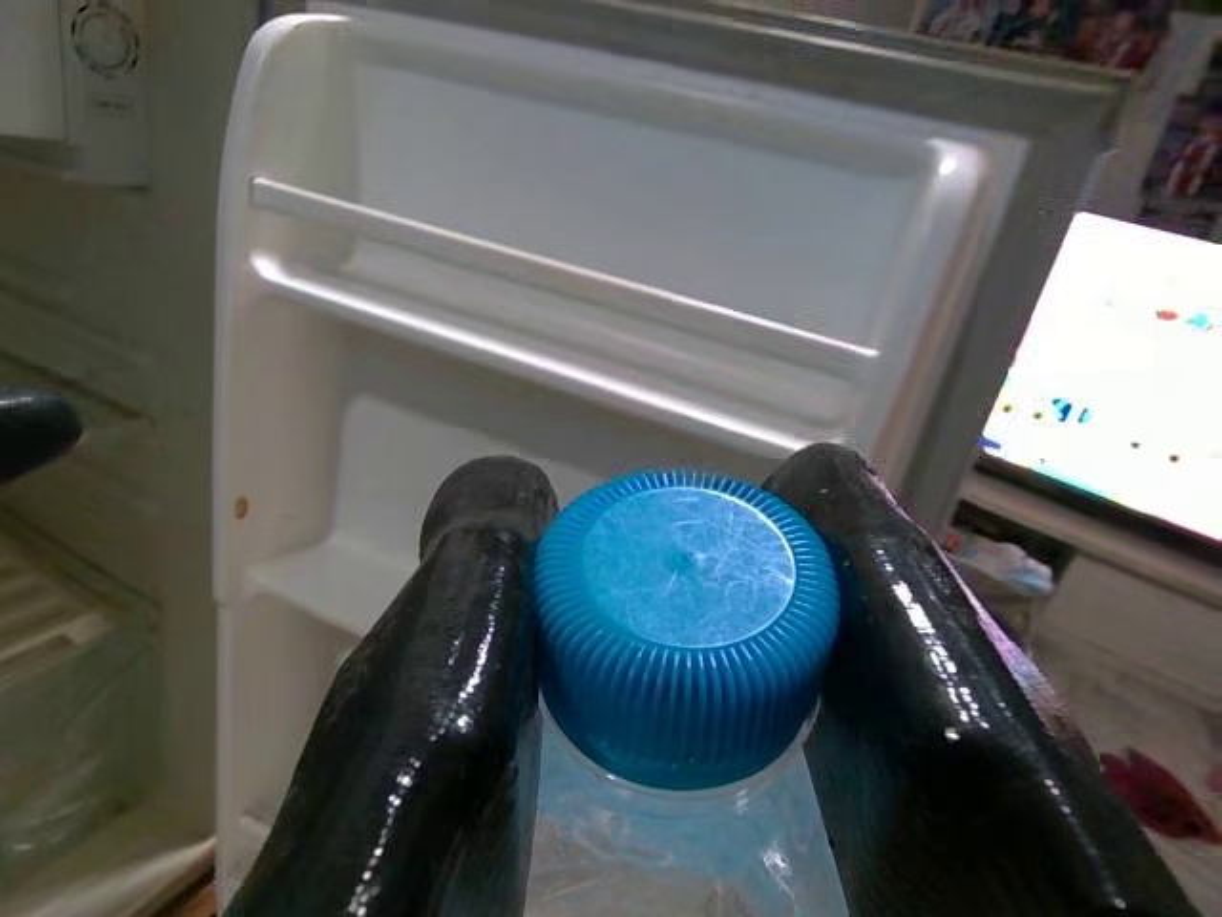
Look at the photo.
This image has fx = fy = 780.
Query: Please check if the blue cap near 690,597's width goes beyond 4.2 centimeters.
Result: Nope.
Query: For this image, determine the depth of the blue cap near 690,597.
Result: 70 millimeters.
